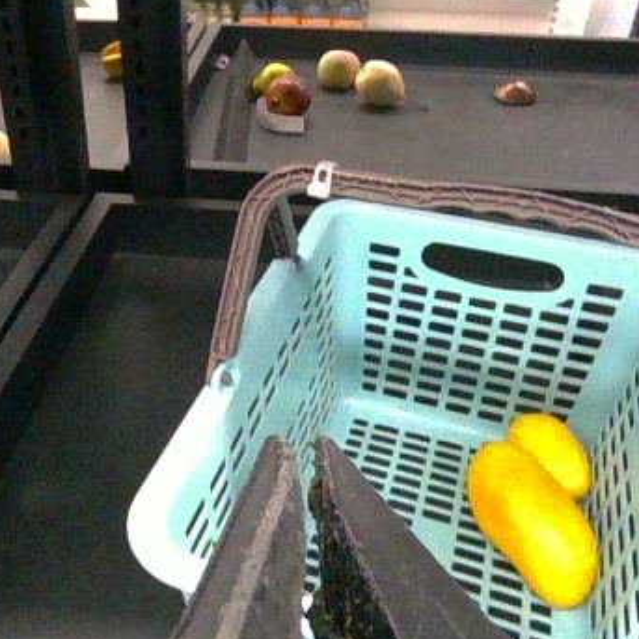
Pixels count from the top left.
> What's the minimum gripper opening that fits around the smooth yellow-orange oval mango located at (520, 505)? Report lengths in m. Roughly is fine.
roughly 0.06 meters
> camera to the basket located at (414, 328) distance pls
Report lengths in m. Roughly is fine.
roughly 0.63 meters
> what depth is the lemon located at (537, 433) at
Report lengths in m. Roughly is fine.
roughly 0.59 meters
